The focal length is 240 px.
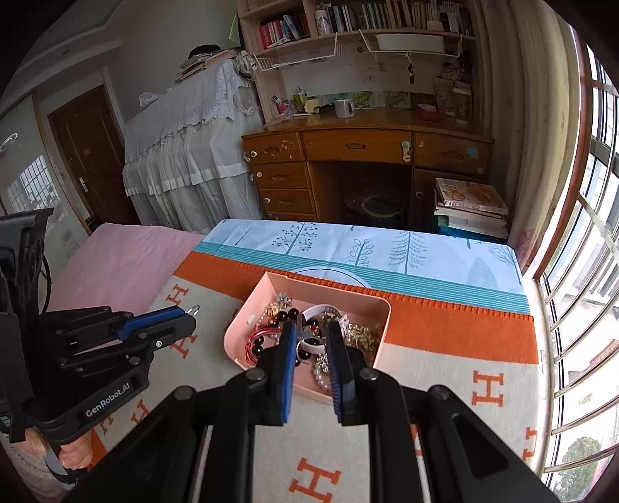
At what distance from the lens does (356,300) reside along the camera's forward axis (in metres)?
0.29

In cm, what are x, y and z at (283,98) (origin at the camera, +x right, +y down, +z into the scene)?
(-17.2, -107.2, 122.2)

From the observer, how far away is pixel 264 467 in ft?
0.61

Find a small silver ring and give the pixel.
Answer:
(194, 308)

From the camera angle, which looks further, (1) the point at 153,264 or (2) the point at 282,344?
(1) the point at 153,264

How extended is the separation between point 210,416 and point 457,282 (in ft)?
1.17

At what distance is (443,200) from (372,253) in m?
0.44

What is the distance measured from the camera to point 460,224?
648 mm

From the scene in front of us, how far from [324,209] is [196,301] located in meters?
1.04

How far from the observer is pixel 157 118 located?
1.24m

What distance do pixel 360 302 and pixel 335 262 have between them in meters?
0.12

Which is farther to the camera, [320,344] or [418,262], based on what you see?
[418,262]

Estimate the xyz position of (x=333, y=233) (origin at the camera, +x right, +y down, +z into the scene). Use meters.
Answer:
(0.044, -0.063, 0.447)

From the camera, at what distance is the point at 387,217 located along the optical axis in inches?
45.89

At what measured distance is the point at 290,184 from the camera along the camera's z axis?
1193 millimetres

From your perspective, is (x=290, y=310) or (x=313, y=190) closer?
(x=290, y=310)

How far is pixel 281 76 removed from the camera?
1.16 meters

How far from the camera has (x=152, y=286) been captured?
0.64 m
